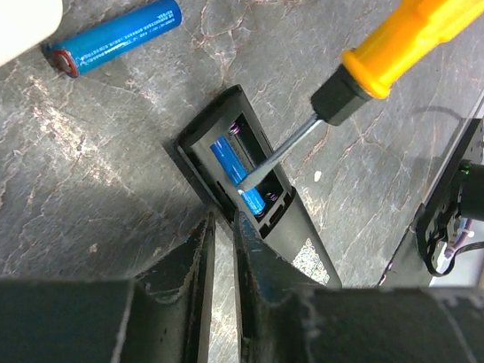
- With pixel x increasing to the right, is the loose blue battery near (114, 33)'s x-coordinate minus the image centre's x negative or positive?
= negative
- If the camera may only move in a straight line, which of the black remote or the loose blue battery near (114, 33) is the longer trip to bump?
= the black remote
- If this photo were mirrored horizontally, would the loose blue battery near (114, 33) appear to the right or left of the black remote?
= right
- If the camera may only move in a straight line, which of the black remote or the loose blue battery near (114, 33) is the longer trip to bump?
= the black remote
